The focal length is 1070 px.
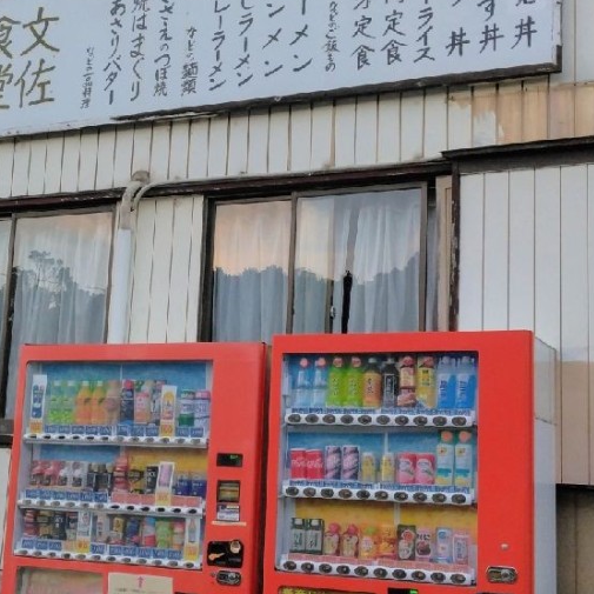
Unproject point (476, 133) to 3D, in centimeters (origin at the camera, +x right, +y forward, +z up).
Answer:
(108, 656, 99)

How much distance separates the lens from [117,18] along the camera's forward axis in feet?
25.9

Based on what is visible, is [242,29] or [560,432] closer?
[560,432]

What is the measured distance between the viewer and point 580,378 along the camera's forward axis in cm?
580

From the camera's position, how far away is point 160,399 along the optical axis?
223 inches

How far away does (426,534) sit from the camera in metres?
5.05

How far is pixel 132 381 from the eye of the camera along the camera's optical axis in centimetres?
576

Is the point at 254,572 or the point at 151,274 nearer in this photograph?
the point at 254,572

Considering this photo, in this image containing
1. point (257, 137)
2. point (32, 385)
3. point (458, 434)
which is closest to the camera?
point (458, 434)

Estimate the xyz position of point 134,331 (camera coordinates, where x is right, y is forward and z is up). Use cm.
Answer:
(-113, 740, -24)

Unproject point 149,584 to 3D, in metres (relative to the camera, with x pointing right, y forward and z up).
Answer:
(-0.76, 5.46, -1.48)

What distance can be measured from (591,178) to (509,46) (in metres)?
1.02

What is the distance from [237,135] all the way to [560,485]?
320 centimetres

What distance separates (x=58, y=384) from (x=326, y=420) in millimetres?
1659

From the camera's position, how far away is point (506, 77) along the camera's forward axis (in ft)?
21.4

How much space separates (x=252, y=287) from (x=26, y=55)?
2741 mm

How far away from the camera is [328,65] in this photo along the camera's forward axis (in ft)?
23.0

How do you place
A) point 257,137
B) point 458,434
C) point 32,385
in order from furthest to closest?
point 257,137 > point 32,385 > point 458,434

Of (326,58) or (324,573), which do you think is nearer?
(324,573)

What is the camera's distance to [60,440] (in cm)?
583

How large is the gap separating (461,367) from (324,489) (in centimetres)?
89

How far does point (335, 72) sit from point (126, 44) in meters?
1.76

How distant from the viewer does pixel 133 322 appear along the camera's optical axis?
7.41m
